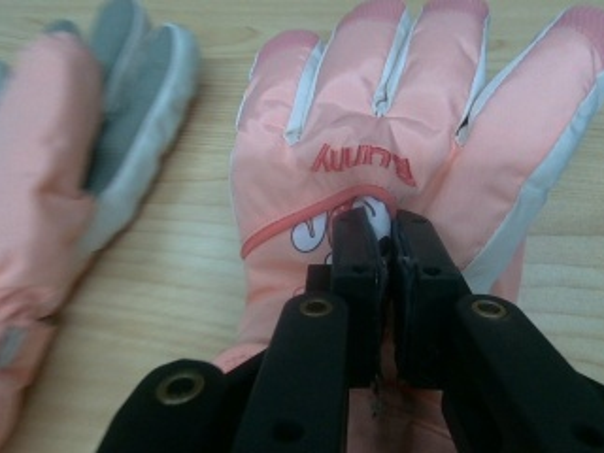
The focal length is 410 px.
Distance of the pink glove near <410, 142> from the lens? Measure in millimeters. 121 mm
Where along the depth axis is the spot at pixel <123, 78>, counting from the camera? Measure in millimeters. 184 mm
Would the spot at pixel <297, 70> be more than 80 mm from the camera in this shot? Yes
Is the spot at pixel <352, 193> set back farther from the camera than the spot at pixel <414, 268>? Yes
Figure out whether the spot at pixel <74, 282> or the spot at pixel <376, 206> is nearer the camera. The spot at pixel <376, 206>
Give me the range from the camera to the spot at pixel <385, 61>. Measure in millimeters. 138 mm
